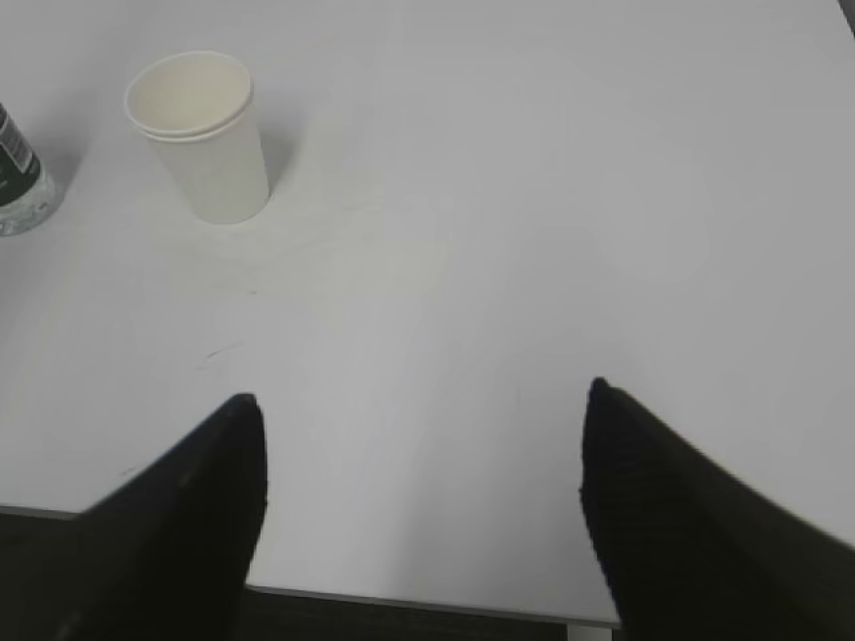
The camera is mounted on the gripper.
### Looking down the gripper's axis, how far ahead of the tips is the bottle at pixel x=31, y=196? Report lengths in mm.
325 millimeters

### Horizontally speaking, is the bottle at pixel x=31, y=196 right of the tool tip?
no

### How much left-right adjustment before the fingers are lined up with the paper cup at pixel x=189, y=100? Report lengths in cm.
left 13.9 centimeters

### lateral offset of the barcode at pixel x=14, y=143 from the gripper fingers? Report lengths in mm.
left 246 millimeters

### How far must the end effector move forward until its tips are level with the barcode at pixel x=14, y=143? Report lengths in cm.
31.5 centimeters

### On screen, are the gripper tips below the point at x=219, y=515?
no

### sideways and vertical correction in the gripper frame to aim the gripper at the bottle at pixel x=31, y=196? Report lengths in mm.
left 249 millimeters, down 46 millimeters

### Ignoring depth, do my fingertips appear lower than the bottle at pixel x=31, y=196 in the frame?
yes

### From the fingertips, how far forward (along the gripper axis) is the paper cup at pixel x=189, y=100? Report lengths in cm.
32.4 centimeters

